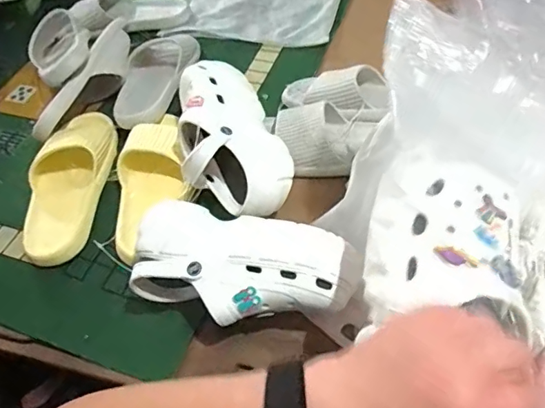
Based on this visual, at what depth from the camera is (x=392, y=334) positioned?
308 millimetres

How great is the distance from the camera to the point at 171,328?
609 millimetres

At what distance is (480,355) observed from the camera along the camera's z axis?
28.0 centimetres

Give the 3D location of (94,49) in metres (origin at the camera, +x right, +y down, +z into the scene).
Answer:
(-0.271, -0.234, 0.770)

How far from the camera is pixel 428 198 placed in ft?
1.413

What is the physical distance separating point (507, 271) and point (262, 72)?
580mm

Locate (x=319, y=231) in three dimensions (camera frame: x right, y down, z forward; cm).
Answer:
(4.9, 2.9, 53.1)

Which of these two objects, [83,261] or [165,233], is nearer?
[165,233]

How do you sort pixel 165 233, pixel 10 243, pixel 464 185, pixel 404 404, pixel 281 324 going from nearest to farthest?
pixel 404 404 < pixel 464 185 < pixel 165 233 < pixel 281 324 < pixel 10 243

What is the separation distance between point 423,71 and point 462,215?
147 millimetres

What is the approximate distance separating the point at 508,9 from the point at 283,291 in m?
0.610

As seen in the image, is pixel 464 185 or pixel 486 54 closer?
pixel 464 185

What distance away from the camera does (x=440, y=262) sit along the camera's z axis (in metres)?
0.390

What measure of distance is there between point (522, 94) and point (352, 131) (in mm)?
278

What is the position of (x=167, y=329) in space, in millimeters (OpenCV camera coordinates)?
(-126, 150, 608)

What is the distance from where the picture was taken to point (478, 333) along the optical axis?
0.286m

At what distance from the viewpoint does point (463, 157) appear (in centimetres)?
45.0

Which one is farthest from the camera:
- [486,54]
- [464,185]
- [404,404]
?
[486,54]

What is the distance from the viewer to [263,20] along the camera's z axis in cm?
93.6

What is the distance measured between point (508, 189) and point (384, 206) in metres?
0.105

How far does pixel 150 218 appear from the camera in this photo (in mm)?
558

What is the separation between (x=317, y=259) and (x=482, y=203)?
0.171 m
